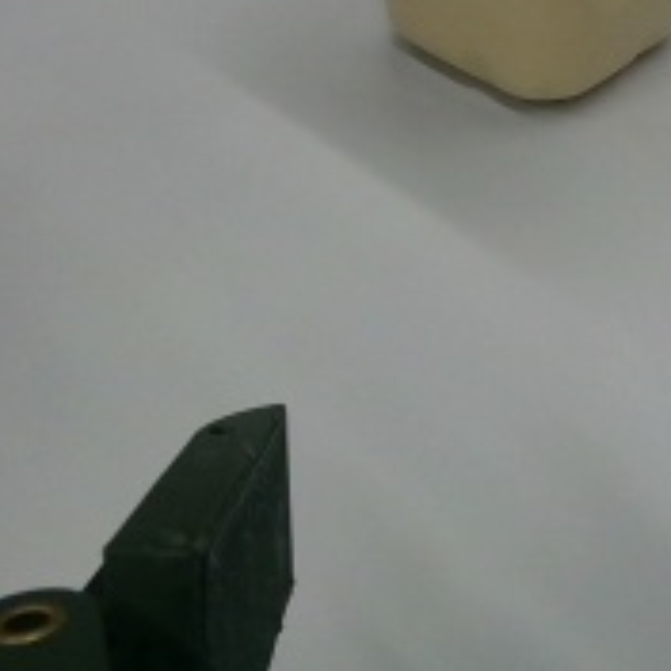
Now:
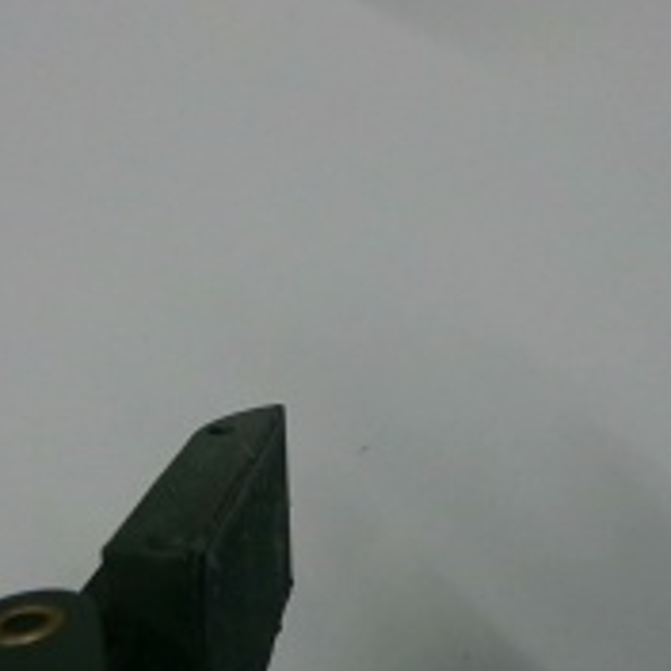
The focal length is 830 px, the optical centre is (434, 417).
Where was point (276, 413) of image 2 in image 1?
on the gripper
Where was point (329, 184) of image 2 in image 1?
[459, 487]
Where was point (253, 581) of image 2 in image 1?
on the gripper
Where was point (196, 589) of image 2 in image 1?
on the gripper
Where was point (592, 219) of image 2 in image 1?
out of view
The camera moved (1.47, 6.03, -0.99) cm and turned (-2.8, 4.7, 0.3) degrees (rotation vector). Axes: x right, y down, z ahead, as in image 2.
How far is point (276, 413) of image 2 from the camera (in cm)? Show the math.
Same point in image 1: it moves with the camera, so can't triangulate
Depth by eye ≈ 9.9 cm
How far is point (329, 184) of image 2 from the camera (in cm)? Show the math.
Same point in image 1: (459, 487)
Lens distortion: small
Corrected for the turn = (459, 487) rotated by (2.8, -4.7, -0.3) degrees = (391, 446)
Parallax in y = 446 - 184 = 262 px
Pixels from centre = 446 - 417 = 29 px
Depth = (focal length · move down - pixels from centre · move ahead) / parallax = (830 · 6.03 - 29 · (-0.99)) / 262 = (5004.9 - (-28.71)) / 262 = 5033.61 / 262 = 19.2 cm
